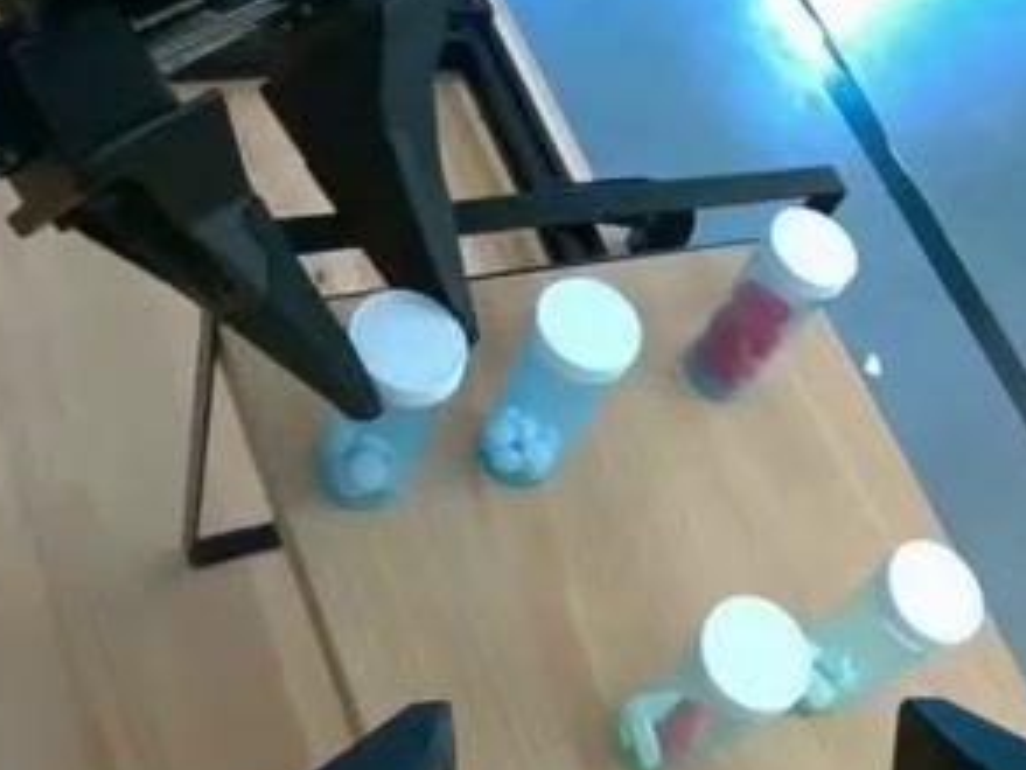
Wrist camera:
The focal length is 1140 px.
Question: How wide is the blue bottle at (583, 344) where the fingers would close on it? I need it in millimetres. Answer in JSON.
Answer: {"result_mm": 23}

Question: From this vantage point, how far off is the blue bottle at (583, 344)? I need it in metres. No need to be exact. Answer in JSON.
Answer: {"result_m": 0.27}

